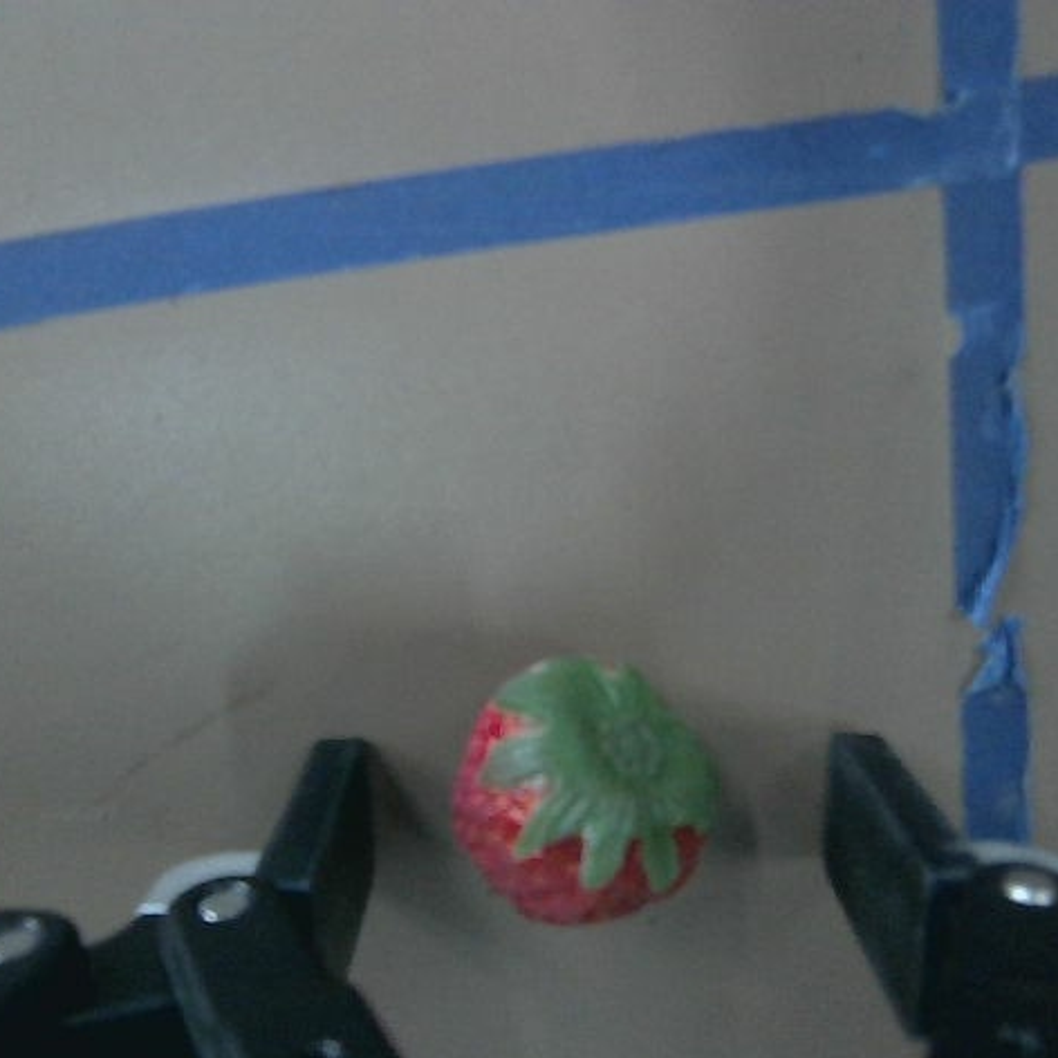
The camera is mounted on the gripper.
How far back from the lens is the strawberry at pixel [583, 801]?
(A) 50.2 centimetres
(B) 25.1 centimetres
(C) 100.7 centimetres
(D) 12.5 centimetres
D

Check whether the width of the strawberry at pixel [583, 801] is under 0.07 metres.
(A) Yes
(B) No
A

